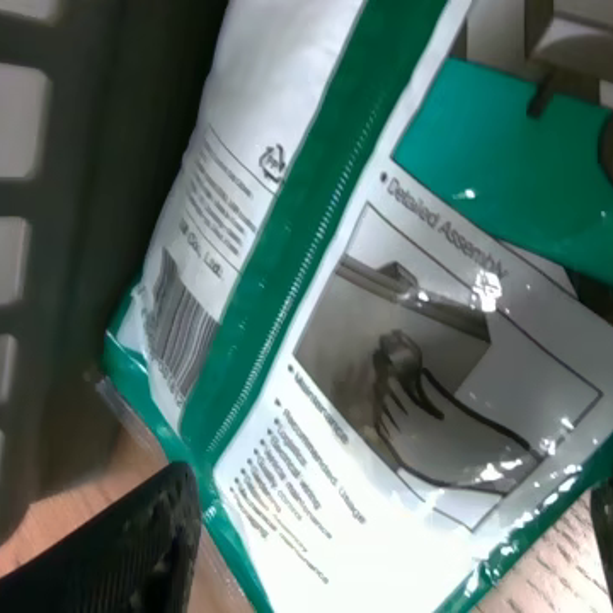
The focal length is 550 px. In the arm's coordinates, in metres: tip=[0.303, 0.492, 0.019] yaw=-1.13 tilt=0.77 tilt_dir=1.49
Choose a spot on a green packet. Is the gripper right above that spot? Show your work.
Green packet: pixel (513, 194)
Going straight down, the gripper lands at: (425, 485)
Offset right in the picture ≈ 0.017 m
Offset up in the picture ≈ 0.053 m
Picture right, in the arm's axes = (cos(yaw), sin(yaw)) = (cos(-1.13), sin(-1.13)) = (0.427, -0.904)
Picture up, in the arm's axes = (-sin(yaw), cos(yaw)) = (0.904, 0.427)
Move = offset right × picture right + offset up × picture up = 0.017 × (0.427, -0.904) + 0.053 × (0.904, 0.427) = (0.055, 0.007) m
Goal = tip + move = (0.303, 0.492) + (0.055, 0.007) = (0.358, 0.499) m
Length of the move = √(0.055² + 0.007²) = 0.055 m
Lined up (within 0.02 m)? 0.055 ≥ 0.02, so no
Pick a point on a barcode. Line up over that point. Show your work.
Barcode: pixel (183, 326)
Going straight down, the gripper lands at: (425, 485)
Offset right in the picture ≈ -0.070 m
Offset up in the picture ≈ 0.025 m
Picture right, in the arm's axes = (cos(yaw), sin(yaw)) = (cos(-1.13), sin(-1.13)) = (0.427, -0.904)
Picture up, in the arm's axes = (-sin(yaw), cos(yaw)) = (0.904, 0.427)
Move = offset right × picture right + offset up × picture up = -0.070 × (0.427, -0.904) + 0.025 × (0.904, 0.427) = (-0.007, 0.074) m
Goal = tip + move = (0.303, 0.492) + (-0.007, 0.074) = (0.296, 0.566) m
Length of the move = √((-0.007)² + 0.074²) = 0.074 m
Lined up to begin with (within 0.02 m)? 0.074 ≥ 0.02, so no
